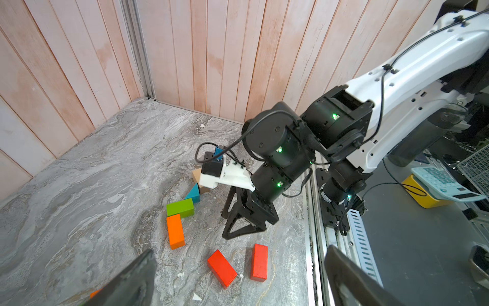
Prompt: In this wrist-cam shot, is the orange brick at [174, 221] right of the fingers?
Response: Nope.

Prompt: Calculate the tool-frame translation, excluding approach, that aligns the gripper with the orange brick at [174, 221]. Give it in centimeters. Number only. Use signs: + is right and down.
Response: -14.6, 20.3

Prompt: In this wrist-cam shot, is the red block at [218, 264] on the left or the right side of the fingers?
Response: left

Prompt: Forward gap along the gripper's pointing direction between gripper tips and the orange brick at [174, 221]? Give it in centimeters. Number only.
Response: 21.5

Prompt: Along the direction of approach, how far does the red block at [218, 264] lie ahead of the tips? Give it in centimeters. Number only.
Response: 14.9

